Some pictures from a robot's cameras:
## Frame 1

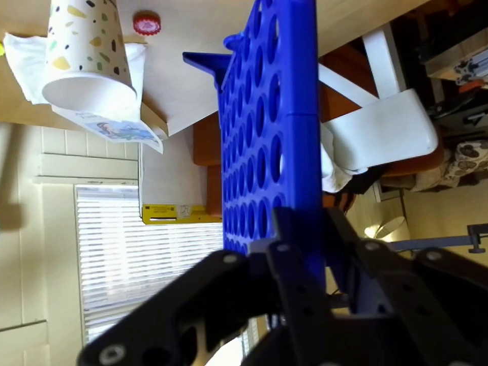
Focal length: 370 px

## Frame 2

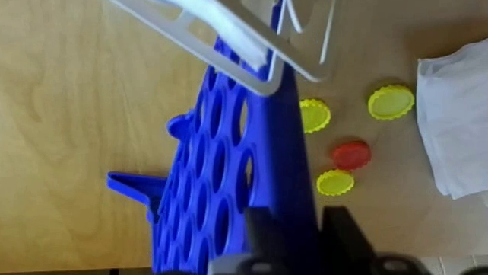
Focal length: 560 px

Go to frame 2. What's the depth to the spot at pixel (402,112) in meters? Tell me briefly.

The spot at pixel (402,112) appears at a camera distance of 0.43 metres.

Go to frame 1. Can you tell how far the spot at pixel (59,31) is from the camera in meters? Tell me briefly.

From the lens, the spot at pixel (59,31) is about 0.34 metres away.

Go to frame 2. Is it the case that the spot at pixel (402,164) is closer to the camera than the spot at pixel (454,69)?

No.

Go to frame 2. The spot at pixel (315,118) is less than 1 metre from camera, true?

Yes.

